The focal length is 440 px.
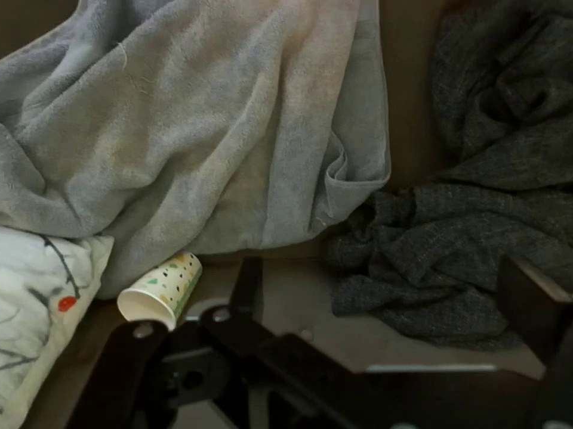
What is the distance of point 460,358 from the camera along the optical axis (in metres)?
0.63

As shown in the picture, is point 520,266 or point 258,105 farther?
point 258,105

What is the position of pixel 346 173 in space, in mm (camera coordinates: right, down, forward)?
(86, -59, 623)

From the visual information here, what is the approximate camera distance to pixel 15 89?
1.736 ft

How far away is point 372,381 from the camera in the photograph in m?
0.08

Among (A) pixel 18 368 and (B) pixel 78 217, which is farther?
(B) pixel 78 217

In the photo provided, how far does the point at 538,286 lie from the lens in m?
0.13

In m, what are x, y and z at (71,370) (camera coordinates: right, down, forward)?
(-0.285, 0.208, 0.592)

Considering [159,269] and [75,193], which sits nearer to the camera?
[75,193]

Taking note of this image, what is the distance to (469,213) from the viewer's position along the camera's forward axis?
60.3cm

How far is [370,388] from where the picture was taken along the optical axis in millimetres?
79

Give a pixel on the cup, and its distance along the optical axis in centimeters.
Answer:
(169, 286), 60.6 centimeters

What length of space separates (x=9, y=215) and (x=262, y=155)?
0.31 meters

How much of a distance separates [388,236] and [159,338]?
0.56 metres

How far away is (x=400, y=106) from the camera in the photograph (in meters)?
0.61

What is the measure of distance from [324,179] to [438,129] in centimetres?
17.9

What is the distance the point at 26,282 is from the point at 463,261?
545mm

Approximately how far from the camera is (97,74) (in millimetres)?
530
